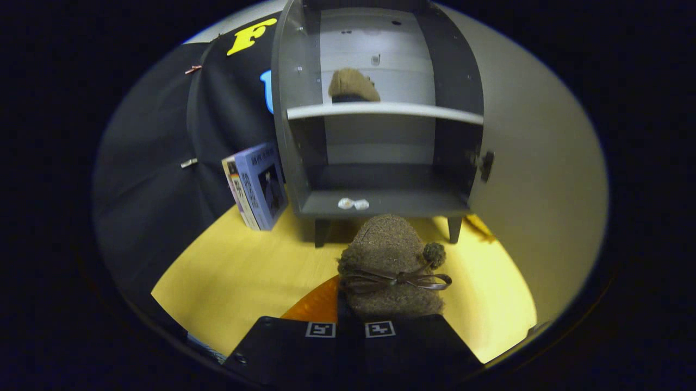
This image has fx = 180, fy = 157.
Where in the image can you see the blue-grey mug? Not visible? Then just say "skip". skip
Am I right that the surface at (412, 212) is closer to the camera than the book at (258, 187), or not? (Y/N)
Not visible? Then just say "skip". Y.
i need the depth for the surface at (313, 263)
Round it. 35 cm.
which is nearer, the grey shoe cabinet or the surface at (340, 184)
Not visible? Then just say "skip". The surface at (340, 184).
